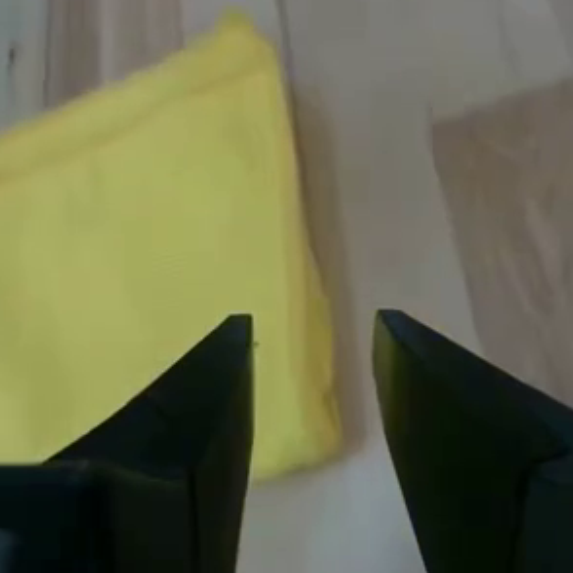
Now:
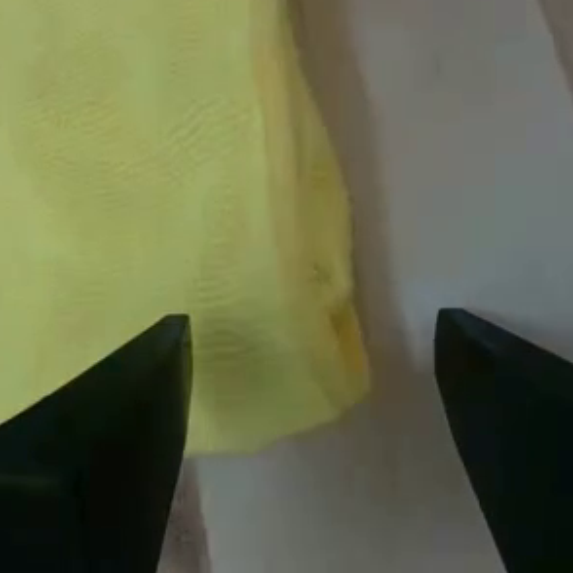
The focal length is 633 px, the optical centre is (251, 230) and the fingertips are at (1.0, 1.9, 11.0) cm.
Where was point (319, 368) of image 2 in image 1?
[313, 421]
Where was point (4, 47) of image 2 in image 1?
[107, 205]
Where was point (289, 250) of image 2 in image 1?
[298, 354]
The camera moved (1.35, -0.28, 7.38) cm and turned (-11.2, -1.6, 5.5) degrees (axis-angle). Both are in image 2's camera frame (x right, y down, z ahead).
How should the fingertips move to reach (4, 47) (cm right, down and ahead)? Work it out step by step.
Same point in image 1: (107, 205)
Lens distortion: small
Corrected for the turn = (107, 205) rotated by (11.2, 1.6, -5.5) degrees = (114, 93)
Shift in x = 114 - 4 = 110 px
Pixels from centre = 114 - 251 = -137 px
Depth = (focal length * move right - pixels from centre * move ahead) / shift = (633 * 1.35 - (-137) * 7.38) / 110 = (854.55 - (-1011.06)) / 110 = 1865.61 / 110 = 17.0 cm
Right of the camera = (x - centre x) * depth / focal length = (4 - 251) * 17.0 / 633 = -6.6 cm
Down from the camera = (y - centre y) * depth / focal length = (47 - 230) * 17.0 / 633 = -4.9 cm
From the fingertips = (right, down, depth) - fingertips = (-6.6, -4.9, 17.0) - (1.0, 1.9, 11.0) = (-7.6, -6.8, 6.0) cm
Between the fingers? no
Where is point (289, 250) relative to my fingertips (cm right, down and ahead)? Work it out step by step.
Same point in image 1: (298, 354)
Lens distortion: small
Corrected for the turn = (298, 354) rotated by (11.2, 1.6, -5.5) degrees = (320, 223)
Shift in x = 320 - 289 = 31 px
Pixels from centre = 320 - 251 = 69 px
Depth = (focal length * move right - pixels from centre * move ahead) / shift = (633 * 1.35 - 69 * 7.38) / 31 = (854.55 - 509.22) / 31 = 345.33 / 31 = 11.1 cm
Right of the camera = (x - centre x) * depth / focal length = (289 - 251) * 11.1 / 633 = 0.7 cm
Down from the camera = (y - centre y) * depth / focal length = (250 - 230) * 11.1 / 633 = 0.4 cm
From the fingertips = (right, down, depth) - fingertips = (0.7, 0.4, 11.1) - (1.0, 1.9, 11.0) = (-0.3, -1.5, 0.1) cm
Between the fingers? maybe
